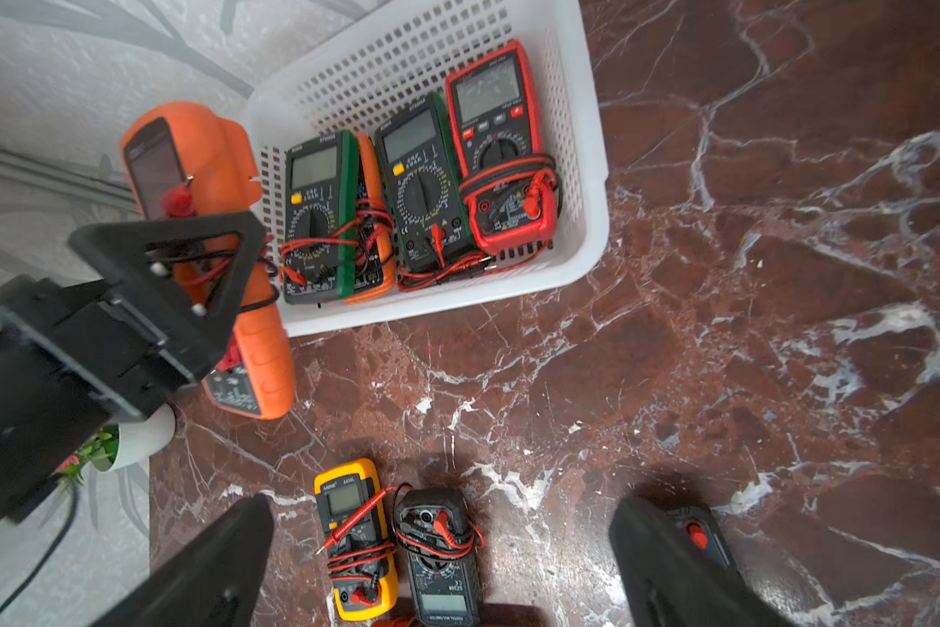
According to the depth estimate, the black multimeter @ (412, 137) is 39.6 cm from the camera.
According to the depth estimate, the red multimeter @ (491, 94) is 33.5 cm from the camera.
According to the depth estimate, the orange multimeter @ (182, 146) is 18.3 cm from the camera.
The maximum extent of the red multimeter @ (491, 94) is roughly 17.2 cm.
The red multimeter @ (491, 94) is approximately 7.6 cm in width.
